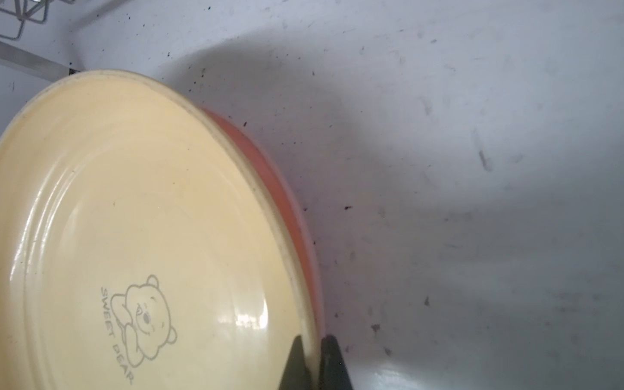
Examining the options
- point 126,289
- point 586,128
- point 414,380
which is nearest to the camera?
point 586,128

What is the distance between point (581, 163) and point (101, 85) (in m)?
0.183

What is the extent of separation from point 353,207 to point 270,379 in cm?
7.3

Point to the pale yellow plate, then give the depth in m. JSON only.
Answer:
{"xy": [117, 265], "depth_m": 0.145}

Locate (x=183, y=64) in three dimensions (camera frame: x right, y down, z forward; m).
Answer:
(-0.086, -0.082, 0.193)

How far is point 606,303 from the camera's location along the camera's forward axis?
9.7cm

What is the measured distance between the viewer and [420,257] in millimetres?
124

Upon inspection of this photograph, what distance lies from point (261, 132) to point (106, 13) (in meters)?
0.196

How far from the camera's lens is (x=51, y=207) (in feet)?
0.516

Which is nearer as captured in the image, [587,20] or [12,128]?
[587,20]

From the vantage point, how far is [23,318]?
16.5 centimetres

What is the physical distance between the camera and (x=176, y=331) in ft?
0.430

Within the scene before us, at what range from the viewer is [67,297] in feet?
0.526

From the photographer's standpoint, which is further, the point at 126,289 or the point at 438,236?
the point at 126,289

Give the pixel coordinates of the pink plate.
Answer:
(280, 194)

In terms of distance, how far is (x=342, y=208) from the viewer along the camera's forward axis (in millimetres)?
139

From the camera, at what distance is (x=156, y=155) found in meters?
0.127

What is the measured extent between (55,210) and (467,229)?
20.4 cm

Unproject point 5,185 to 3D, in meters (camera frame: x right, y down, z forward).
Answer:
(-0.156, -0.005, 0.150)
